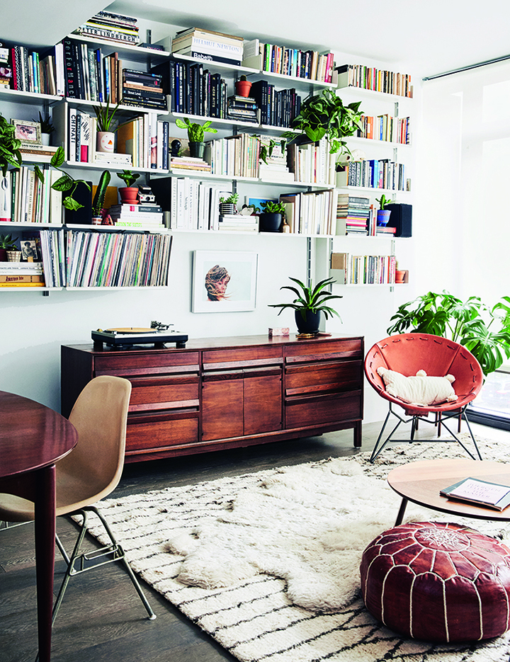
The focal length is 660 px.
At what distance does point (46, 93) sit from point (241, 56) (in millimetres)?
1437

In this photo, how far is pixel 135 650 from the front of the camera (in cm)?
237

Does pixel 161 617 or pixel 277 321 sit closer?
pixel 161 617

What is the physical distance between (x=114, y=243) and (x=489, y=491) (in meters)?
2.65

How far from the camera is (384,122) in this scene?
547 cm

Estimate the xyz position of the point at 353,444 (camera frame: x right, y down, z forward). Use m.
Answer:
(0.76, 0.88, 5.11)

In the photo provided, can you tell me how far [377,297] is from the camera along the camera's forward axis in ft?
18.9

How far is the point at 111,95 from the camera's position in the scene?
4.16 metres

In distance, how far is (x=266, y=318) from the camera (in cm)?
528

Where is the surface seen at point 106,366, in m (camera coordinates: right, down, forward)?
(-0.88, 0.21, 3.92)

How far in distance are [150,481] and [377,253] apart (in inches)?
112

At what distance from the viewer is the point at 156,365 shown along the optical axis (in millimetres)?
4105

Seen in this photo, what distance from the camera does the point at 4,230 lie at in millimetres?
4027

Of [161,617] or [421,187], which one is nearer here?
[161,617]

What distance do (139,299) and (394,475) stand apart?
234 centimetres

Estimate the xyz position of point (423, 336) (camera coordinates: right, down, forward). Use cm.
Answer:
(130, 4, 508)

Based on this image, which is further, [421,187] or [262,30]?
[421,187]

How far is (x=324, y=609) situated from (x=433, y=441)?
2421 mm

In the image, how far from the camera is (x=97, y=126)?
4.12 m

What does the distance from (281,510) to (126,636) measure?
1.36 metres

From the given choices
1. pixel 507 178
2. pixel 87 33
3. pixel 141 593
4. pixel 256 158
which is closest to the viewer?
pixel 141 593

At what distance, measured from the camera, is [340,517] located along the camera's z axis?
3.53 m

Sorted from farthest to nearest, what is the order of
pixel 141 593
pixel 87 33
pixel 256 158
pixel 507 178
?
pixel 507 178 > pixel 256 158 > pixel 87 33 > pixel 141 593
